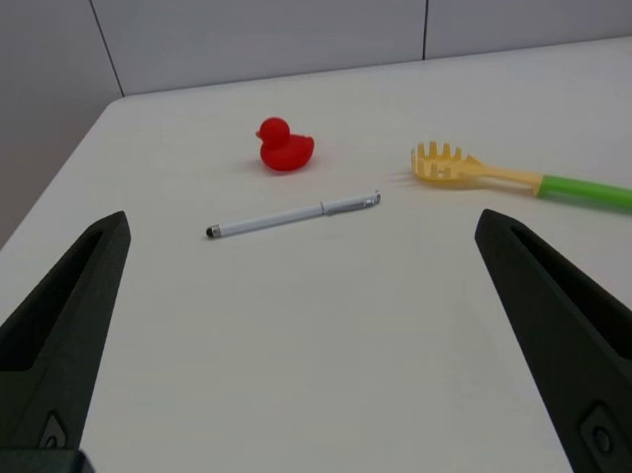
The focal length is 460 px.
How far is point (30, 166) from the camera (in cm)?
70.5
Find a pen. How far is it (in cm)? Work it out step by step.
Position in the image: (348, 205)
Opposite edges: (206, 233), (380, 197)
Size in the image = √((380 - 206)² + (233 - 197)²) = 178 px
Actual size ≈ 13.9 cm
Depth = focal length × actual size / size in the image = 460 × 13.9 / 178 = 35.9 cm
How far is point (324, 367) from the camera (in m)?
0.257
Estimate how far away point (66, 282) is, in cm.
9.4
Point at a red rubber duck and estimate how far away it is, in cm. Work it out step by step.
Position in the image: (287, 147)
Opposite edges: (258, 132), (306, 162)
Size in the image = √((306 - 258)² + (162 - 132)²) = 57 px
Actual size ≈ 5.1 cm
Depth = focal length × actual size / size in the image = 460 × 5.1 / 57 = 41.2 cm
